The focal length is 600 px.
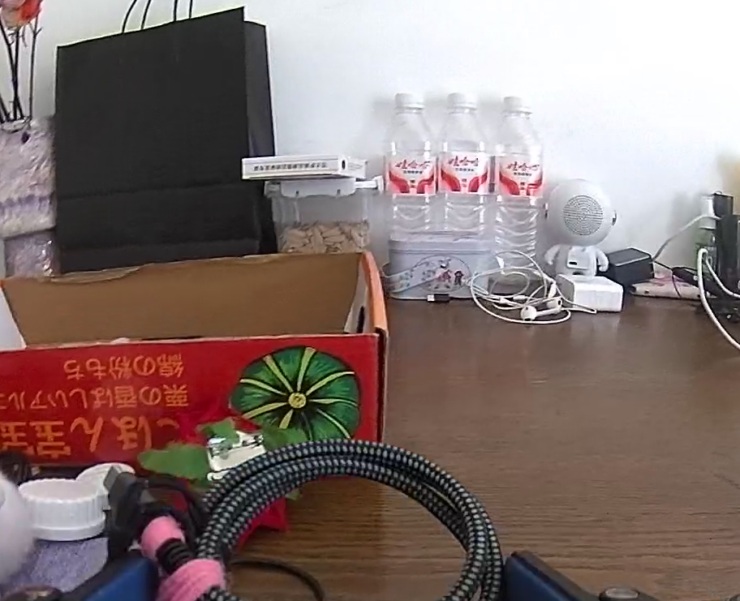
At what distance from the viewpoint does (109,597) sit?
9.6 centimetres

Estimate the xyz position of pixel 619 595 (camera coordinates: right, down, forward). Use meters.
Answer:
(0.044, 0.048, 0.088)

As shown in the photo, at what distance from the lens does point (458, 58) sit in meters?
0.695

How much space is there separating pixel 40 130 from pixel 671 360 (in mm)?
713

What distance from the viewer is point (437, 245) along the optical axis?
2.030ft

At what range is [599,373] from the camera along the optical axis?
0.416 metres

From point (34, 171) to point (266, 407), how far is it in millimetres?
570

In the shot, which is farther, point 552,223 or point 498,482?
point 552,223

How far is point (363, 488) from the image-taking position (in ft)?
0.865

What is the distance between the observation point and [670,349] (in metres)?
0.473

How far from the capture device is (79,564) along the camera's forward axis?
190 millimetres

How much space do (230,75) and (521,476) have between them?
51.7 cm

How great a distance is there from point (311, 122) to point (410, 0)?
200 millimetres

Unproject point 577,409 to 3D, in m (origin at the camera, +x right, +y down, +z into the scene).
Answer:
(0.129, 0.063, 0.354)

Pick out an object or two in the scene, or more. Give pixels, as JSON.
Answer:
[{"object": "red-green bow clip", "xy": [242, 456]}, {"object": "coiled braided USB cable", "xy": [412, 480]}]

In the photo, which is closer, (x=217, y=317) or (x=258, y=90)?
(x=217, y=317)

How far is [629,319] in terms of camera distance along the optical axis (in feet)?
1.843

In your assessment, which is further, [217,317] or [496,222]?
[496,222]
